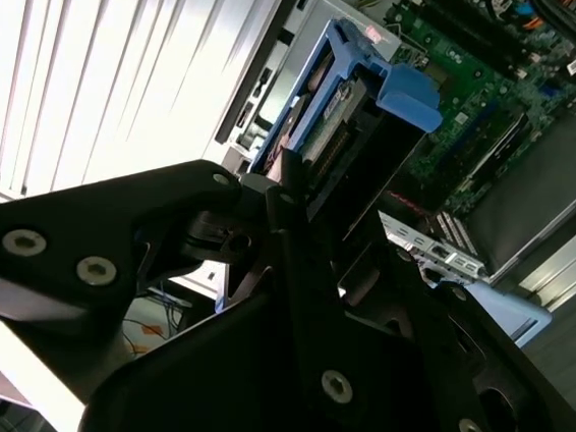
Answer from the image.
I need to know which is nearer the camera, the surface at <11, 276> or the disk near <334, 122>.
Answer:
surface at <11, 276>
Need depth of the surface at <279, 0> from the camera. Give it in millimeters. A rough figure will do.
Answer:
313
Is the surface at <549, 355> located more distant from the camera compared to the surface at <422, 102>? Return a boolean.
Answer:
true
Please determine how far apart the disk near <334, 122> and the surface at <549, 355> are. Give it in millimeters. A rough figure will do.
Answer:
2292
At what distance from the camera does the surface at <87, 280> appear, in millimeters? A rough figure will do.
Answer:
67
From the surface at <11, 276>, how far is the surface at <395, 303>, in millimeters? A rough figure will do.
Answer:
81
